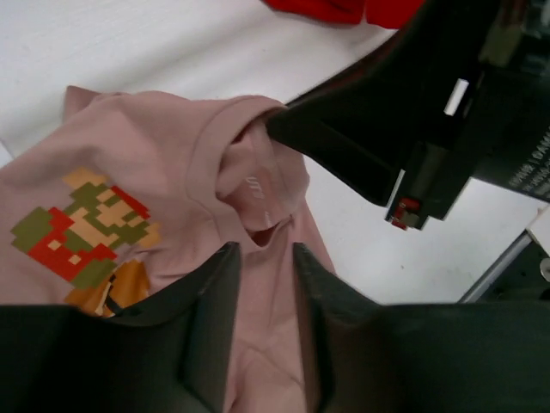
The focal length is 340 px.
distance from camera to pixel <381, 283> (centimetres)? 37.1 cm
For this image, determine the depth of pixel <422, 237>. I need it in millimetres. 397 mm
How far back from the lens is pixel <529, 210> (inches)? 17.6 in
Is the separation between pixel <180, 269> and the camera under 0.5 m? yes
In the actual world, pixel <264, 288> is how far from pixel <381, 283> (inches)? 5.4 in
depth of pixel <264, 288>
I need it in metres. 0.317 m
